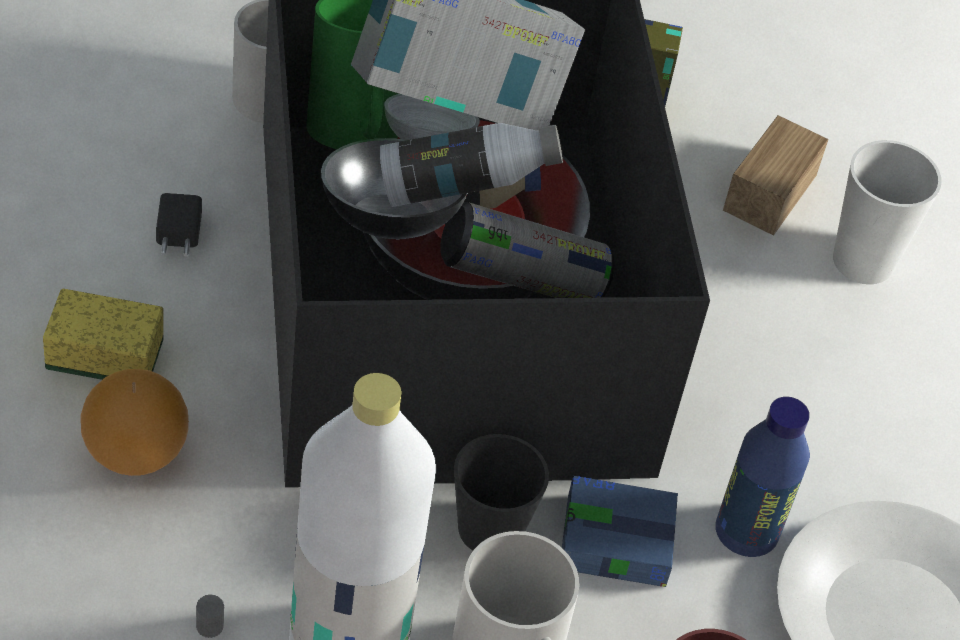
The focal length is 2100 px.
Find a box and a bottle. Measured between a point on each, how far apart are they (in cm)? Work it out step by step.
Box: pixel (620, 530), depth ≈ 162.3 cm
Bottle: pixel (765, 480), depth ≈ 158.0 cm
Offset across the image ≈ 11.4 cm
Depth offset = 162.3 - 158.0 = 4.3 cm
Straight-line distance = sqrt(offset across the image^2 + depth offset^2) = sqrt(11.4^2 + 4.3^2) = 12.2 cm
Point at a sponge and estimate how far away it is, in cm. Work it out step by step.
Position in the image: (101, 335)
Edges: (46, 327), (160, 348)
Apparent span = sqrt((160 - 46)^2 + (348 - 327)^2) = 116 px
Physical span ≈ 9.2 cm
Distance from the camera = focal length * physical span / apparent span = 2100 * 9.2 / 116 = 166.6 cm
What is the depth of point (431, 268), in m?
1.80
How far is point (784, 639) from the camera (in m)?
1.61
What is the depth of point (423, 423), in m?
1.60
